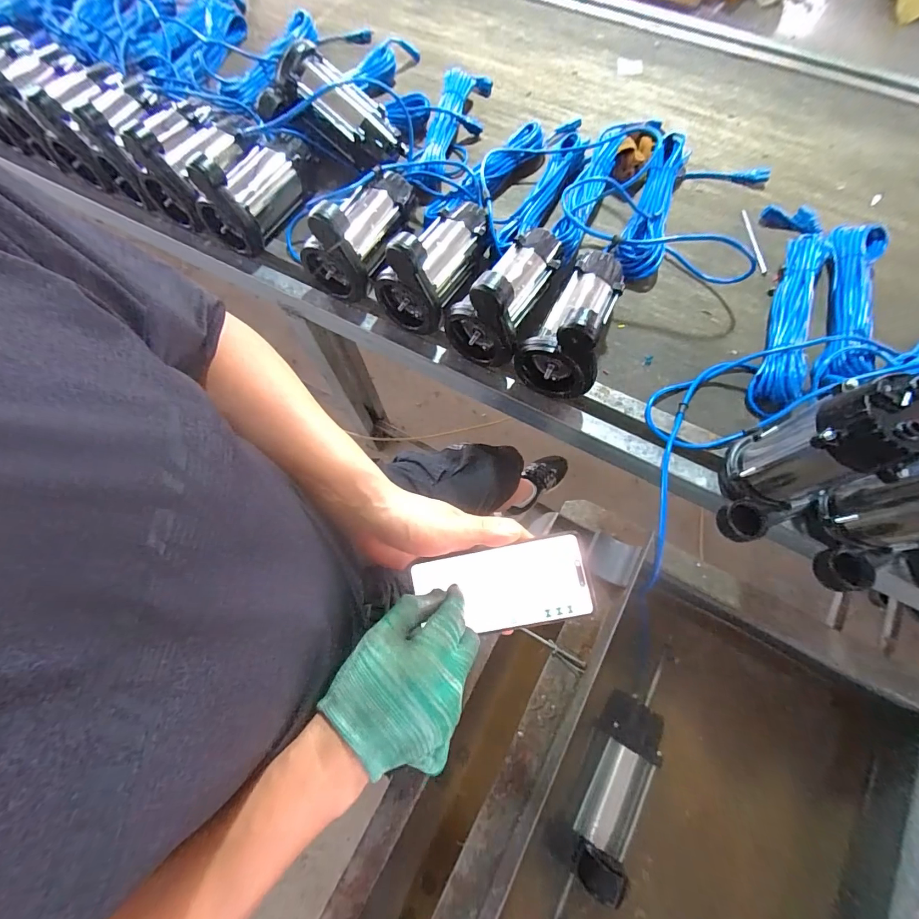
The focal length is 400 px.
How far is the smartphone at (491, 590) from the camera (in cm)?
37.5
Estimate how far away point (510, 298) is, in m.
0.590
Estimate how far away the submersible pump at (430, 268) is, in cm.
68.1
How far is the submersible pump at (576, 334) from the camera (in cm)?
62.8
